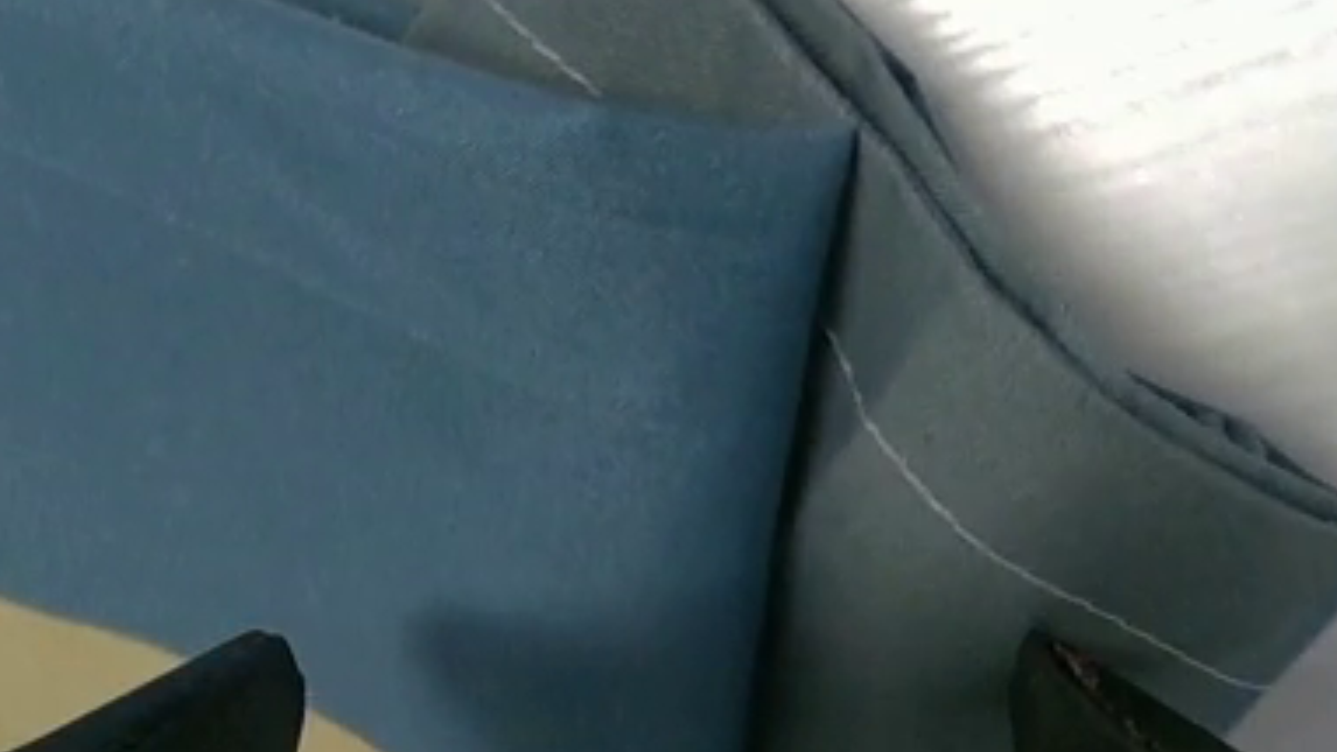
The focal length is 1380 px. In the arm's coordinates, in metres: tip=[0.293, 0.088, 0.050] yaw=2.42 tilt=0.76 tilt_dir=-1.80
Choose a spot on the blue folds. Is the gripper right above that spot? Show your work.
Blue folds: pixel (327, 362)
Going straight down, the gripper lands at: (682, 653)
Error right in the picture ≈ -0.044 m
Error up in the picture ≈ 0.030 m
Picture right, in the arm's axes = (cos(yaw), sin(yaw)) = (cos(2.42), sin(2.42)) = (-0.751, 0.661)
Picture up, in the arm's axes = (-sin(yaw), cos(yaw)) = (-0.661, -0.751)
Move = error right × picture right + error up × picture up = -0.044 × (-0.751, 0.661) + 0.030 × (-0.661, -0.751) = (0.013, -0.052) m
Goal = tip + move = (0.293, 0.088) + (0.013, -0.052) = (0.306, 0.036) m
Distance to move = √(0.013² + (-0.052)²) = 0.054 m
Lined up (within 0.02 m)? 0.054 ≥ 0.02, so no
